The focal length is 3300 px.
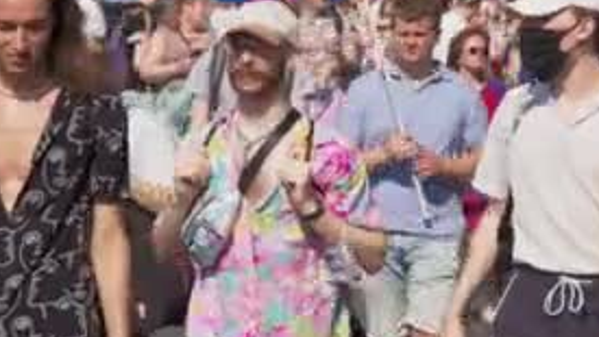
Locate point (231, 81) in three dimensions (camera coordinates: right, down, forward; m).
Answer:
(-0.16, -0.21, 7.99)

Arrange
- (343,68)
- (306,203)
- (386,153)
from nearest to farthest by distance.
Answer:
(306,203), (386,153), (343,68)

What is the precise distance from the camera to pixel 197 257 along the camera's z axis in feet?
25.9

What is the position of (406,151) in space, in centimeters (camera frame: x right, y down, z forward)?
(35, -6, 1092)

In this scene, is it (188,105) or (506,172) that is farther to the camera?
(188,105)

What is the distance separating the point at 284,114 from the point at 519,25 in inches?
24.0

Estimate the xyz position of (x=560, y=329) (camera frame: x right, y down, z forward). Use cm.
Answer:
(62, 38, 781)

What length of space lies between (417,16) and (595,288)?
3661 mm

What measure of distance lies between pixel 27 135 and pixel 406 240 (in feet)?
13.1

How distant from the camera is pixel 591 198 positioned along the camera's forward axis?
7787 mm

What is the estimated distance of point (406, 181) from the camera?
11.0 m

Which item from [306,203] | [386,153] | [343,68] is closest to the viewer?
[306,203]

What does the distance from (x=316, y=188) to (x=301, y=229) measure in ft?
0.35

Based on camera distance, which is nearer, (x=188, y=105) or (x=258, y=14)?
(x=258, y=14)

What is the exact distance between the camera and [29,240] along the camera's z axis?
7.01 meters

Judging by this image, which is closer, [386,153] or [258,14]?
[258,14]

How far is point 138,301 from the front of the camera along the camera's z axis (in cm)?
748

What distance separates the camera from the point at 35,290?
700 centimetres

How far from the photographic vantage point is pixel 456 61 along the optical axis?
15.5 metres

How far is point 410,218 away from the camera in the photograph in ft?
36.0

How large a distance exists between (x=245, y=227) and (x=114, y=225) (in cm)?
87

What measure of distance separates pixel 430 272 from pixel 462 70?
4.60m

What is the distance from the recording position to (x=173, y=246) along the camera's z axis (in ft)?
25.7
